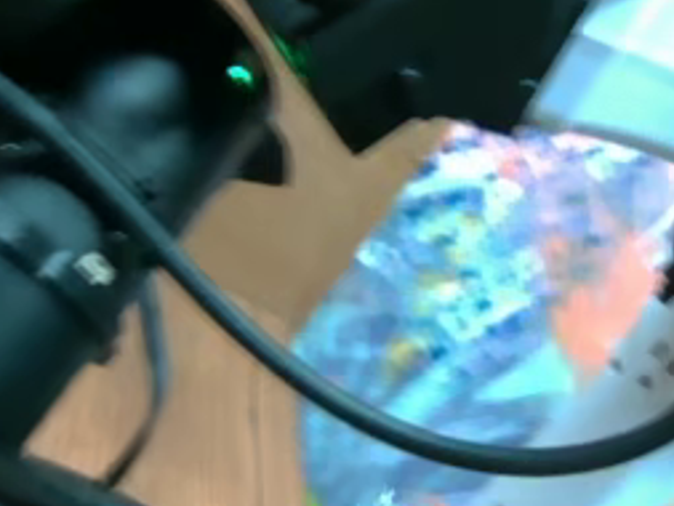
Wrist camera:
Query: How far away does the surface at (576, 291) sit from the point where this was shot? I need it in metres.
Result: 1.019
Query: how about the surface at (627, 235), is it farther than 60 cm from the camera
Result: yes
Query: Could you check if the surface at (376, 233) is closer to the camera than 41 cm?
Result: no
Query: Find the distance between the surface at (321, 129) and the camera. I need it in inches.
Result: 34.9
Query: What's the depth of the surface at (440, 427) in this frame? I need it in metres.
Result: 1.097
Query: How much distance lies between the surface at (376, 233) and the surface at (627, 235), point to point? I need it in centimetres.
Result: 29.2
